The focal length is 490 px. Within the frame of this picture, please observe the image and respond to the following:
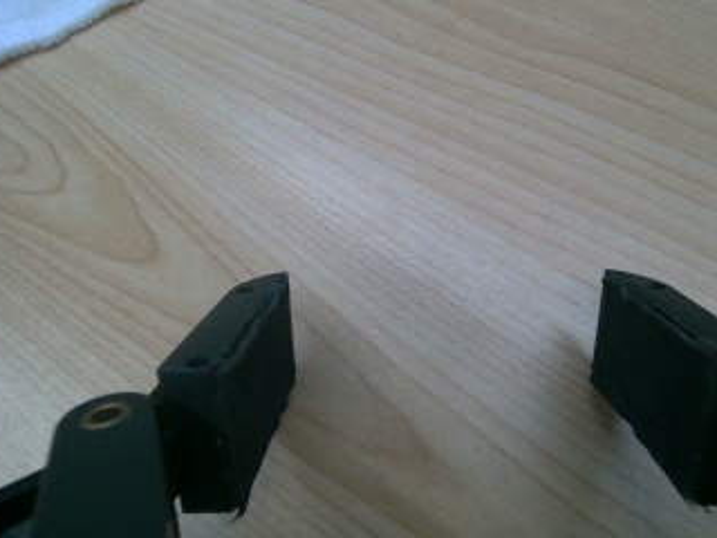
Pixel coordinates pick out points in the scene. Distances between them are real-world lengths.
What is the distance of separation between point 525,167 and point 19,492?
0.12 m

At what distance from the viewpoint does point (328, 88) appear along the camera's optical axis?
0.15m

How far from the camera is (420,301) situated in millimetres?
114

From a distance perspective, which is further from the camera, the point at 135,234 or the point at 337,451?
the point at 135,234

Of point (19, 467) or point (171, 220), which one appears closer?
point (19, 467)

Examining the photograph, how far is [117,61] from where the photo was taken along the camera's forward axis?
161 mm

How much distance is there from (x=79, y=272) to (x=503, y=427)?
105 millimetres

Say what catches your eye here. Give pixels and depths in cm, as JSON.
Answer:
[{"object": "cloth", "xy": [7, 34], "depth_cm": 16.7}]

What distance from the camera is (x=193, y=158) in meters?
0.14

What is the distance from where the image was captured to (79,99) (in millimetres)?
153

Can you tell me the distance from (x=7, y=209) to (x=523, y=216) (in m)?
0.13

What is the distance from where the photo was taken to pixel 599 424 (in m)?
0.10

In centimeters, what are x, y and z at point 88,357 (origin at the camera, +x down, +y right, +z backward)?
(2.0, -5.9, -11.4)

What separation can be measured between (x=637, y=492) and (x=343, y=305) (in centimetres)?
7.3

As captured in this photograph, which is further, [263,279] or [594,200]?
[594,200]

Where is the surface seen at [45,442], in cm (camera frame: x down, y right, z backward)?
(3.5, -6.3, -10.5)

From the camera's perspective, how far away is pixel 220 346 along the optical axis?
0.224 ft

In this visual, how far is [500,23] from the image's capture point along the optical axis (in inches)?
6.29
